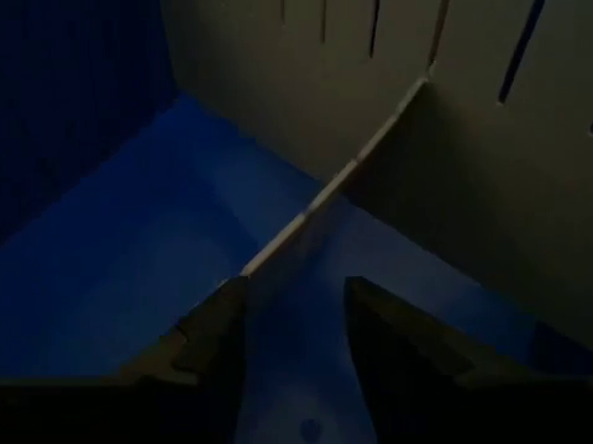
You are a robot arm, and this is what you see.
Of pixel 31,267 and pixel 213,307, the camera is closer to pixel 213,307.
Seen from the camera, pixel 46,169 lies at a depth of 0.299 metres.
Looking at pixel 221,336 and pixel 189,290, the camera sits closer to pixel 221,336.
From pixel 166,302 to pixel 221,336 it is 0.222 metres.
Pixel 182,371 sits 0.057 metres from the camera.
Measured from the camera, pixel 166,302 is 0.274 metres away.
